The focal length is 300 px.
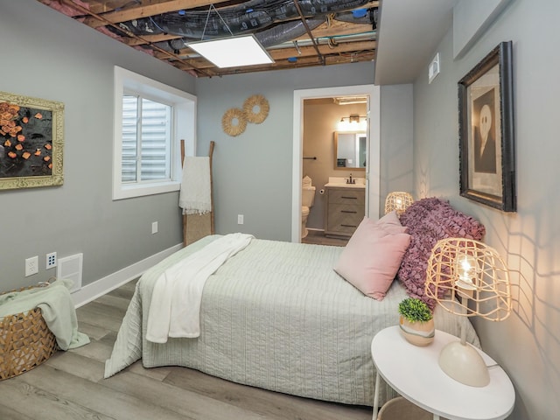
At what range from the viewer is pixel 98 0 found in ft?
7.93

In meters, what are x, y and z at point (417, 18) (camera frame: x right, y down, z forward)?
(0.86, -1.20, 1.90)

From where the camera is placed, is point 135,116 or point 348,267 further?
point 135,116

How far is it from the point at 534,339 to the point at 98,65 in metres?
3.51

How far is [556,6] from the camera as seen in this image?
0.93 metres

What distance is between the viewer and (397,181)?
11.3ft

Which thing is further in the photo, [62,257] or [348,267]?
[62,257]

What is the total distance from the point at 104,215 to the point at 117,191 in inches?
10.8

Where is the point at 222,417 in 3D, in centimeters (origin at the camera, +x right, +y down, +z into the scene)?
(-29, 104, 152)

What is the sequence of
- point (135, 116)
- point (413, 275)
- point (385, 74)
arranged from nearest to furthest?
point (413, 275), point (385, 74), point (135, 116)

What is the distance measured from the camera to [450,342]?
1.30m

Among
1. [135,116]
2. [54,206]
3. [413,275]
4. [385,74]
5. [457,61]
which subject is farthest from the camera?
[135,116]

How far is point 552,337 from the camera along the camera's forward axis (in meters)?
0.94

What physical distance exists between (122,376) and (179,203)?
8.09 ft

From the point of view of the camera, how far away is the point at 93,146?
9.04 ft

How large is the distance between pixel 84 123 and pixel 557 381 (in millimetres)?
3333

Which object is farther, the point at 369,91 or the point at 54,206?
the point at 369,91

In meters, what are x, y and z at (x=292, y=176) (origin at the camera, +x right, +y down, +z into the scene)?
(0.16, -0.42, 3.81)

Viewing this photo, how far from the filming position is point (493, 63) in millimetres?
1303

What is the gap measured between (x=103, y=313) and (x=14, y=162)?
1.33m

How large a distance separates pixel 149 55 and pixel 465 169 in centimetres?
332

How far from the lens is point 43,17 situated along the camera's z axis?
2279 millimetres

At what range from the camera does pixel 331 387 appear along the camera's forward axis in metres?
1.57
